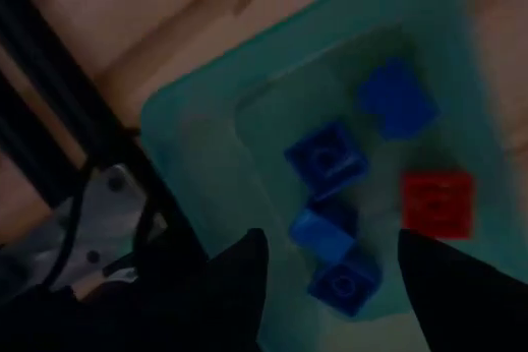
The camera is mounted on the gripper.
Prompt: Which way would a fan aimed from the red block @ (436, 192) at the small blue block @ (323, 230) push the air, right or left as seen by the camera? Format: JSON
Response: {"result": "left"}

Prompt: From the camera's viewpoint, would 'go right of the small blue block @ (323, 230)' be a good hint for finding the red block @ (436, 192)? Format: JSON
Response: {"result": "yes"}

